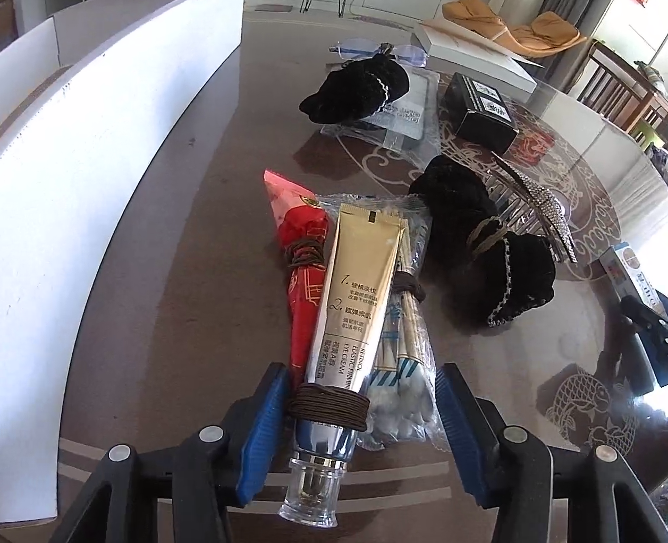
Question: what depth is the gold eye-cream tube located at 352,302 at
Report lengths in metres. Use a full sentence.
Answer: The z-distance from the camera to the gold eye-cream tube located at 352,302 is 0.118 m.

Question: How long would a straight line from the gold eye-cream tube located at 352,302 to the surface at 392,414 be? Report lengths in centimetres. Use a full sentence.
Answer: Between the gold eye-cream tube located at 352,302 and the surface at 392,414, the distance is 4.7 cm.

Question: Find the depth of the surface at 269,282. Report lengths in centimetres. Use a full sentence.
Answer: The surface at 269,282 appears at a camera distance of 17.1 cm.

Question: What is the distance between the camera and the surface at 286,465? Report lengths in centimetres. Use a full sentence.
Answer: In camera coordinates, the surface at 286,465 has a depth of 12.5 cm.

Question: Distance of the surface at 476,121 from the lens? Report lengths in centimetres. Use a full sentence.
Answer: The distance between the lens and the surface at 476,121 is 26.2 cm.

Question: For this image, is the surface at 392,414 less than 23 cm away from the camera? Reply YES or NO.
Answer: YES.

